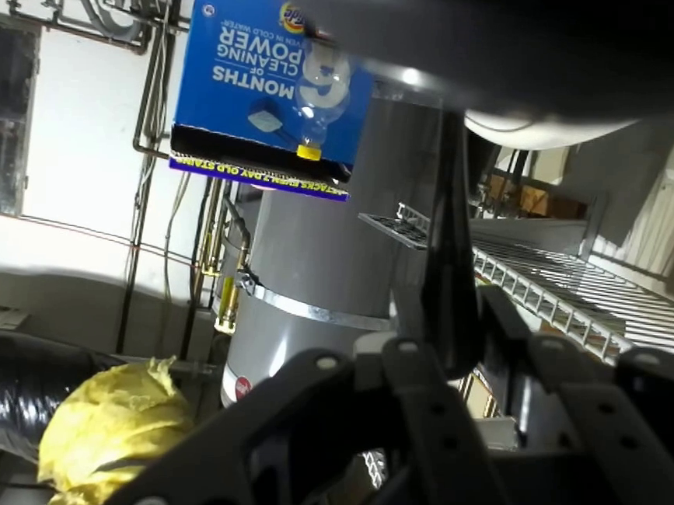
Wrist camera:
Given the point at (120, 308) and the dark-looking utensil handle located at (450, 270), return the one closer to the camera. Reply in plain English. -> That would be the dark-looking utensil handle located at (450, 270).
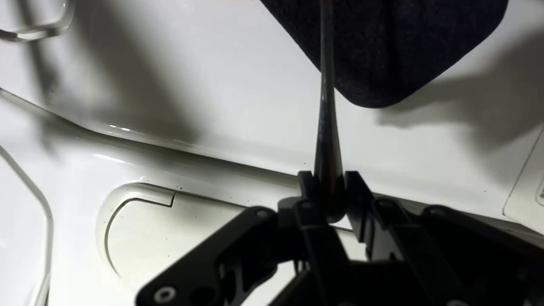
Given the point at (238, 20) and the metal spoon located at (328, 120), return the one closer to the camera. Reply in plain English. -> That would be the metal spoon located at (328, 120).
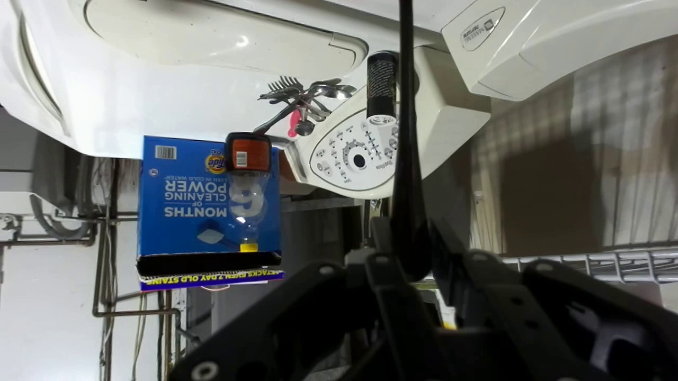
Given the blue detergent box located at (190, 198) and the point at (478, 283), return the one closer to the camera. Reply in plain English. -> That would be the point at (478, 283).
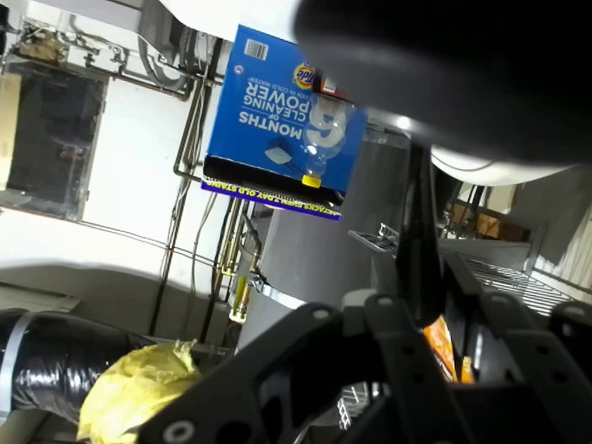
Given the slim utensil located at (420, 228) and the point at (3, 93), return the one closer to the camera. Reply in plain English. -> That would be the slim utensil located at (420, 228).
